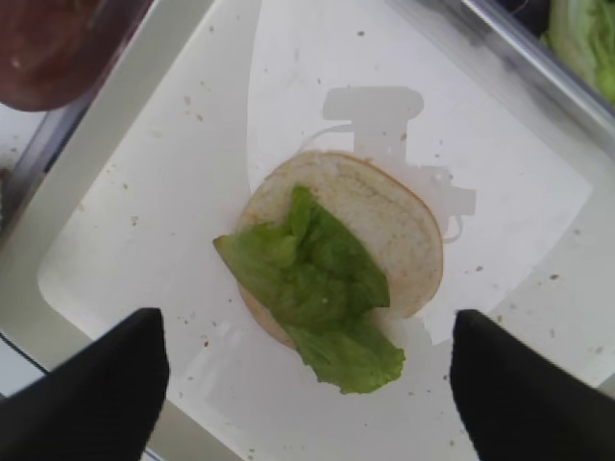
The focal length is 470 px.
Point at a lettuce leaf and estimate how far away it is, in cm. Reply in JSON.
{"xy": [306, 268], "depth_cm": 18.6}
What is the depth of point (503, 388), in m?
0.092
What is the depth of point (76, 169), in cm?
20.7
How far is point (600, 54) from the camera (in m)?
0.161
